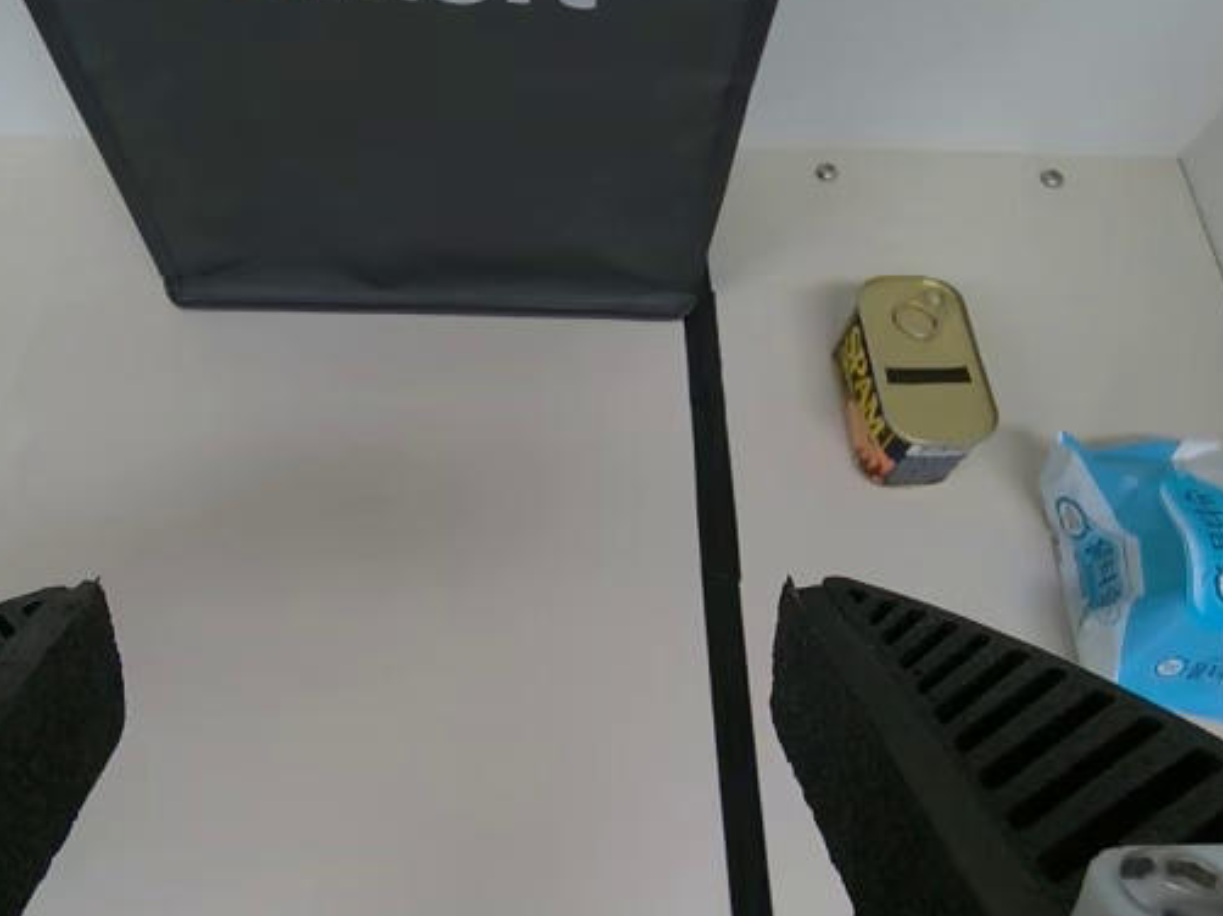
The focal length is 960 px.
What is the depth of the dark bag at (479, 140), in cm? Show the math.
True size ~ 29.6 cm
Endpoints: (96, 140), (736, 140)
Size in the image = 736 - 96 = 640 px
Depth = focal length * true size / size in the image = 960 * 29.6 / 640 = 44.4 cm
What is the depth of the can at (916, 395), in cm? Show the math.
True size ~ 10.8 cm
Endpoints: (889, 278), (936, 480)
Size in the image = sqrt((936 - 889)**2 + (480 - 278)**2) = 207 px
Depth = focal length * true size / size in the image = 960 * 10.8 / 207 = 50.1 cm
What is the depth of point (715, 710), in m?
0.446
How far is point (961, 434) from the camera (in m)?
0.456
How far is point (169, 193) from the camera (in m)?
0.471
